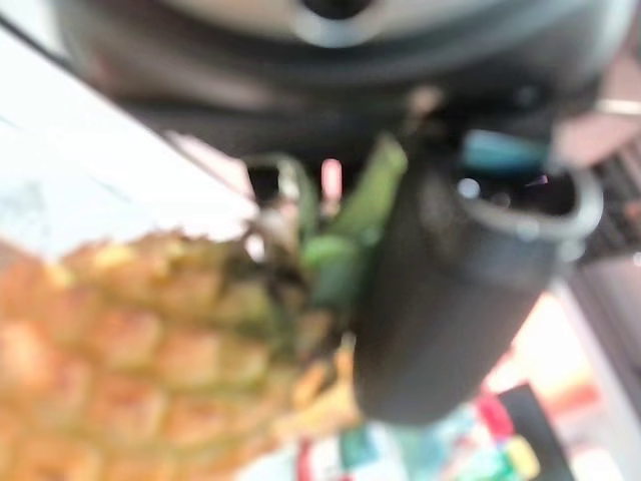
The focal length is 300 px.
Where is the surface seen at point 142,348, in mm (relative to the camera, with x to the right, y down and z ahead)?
(-31, 15, 48)

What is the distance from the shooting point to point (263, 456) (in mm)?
77

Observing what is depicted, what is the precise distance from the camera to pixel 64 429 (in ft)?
0.143

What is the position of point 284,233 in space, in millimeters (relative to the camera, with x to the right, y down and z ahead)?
(-13, -5, 79)

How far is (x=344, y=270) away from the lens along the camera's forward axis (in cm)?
7.0

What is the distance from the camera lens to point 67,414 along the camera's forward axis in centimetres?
4.4

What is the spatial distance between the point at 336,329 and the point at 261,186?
0.181 ft

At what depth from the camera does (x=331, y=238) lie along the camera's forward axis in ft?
0.238

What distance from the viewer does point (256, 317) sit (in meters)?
0.068

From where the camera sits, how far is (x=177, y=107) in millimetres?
54

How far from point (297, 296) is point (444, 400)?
38mm

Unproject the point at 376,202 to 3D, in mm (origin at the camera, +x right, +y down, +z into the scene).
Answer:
(10, -12, 74)

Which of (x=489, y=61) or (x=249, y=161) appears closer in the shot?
(x=489, y=61)

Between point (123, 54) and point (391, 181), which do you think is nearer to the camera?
point (123, 54)

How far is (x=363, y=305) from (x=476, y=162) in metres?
0.036

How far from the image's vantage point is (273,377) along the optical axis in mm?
69

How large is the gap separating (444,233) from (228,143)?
4.7cm

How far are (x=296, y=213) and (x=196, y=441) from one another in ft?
0.176

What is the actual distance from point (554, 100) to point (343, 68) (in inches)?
1.34

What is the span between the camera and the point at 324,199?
0.297ft
